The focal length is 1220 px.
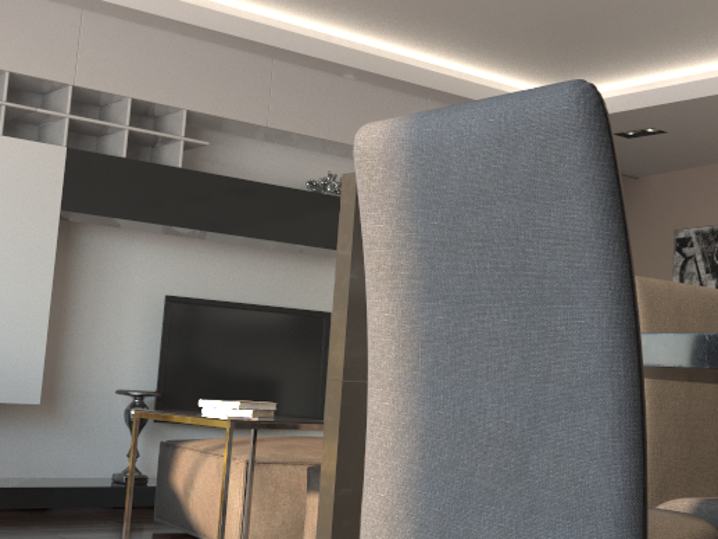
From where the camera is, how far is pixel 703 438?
2.74 meters

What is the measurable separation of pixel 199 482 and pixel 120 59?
2.49 meters

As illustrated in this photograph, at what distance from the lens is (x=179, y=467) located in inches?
209

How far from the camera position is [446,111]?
1218 mm

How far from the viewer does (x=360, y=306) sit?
3412mm

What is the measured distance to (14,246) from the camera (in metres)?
6.13

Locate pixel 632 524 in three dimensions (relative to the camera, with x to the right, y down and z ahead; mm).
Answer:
(237, 221, 1051)

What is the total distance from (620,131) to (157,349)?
3.43 metres

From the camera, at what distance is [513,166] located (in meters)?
1.14

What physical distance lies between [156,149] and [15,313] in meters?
1.29

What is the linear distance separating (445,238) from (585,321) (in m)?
0.20

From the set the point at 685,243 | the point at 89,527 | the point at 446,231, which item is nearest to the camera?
the point at 446,231

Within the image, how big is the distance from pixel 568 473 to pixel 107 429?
19.4 ft

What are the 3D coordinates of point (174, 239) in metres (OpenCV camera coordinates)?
(-1.04, -0.17, 7.05)

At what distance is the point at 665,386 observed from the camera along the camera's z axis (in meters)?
2.69

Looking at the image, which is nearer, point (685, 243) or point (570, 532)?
point (570, 532)

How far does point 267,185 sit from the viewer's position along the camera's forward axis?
6.97 m

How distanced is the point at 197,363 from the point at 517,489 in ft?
19.4

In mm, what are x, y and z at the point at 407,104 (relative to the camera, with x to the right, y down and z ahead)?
(306, -1025, 7581)

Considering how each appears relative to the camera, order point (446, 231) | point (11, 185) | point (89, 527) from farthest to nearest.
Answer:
point (11, 185), point (89, 527), point (446, 231)

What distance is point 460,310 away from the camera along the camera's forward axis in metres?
1.22

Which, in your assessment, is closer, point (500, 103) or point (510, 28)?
point (500, 103)

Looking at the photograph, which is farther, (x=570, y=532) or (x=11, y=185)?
(x=11, y=185)
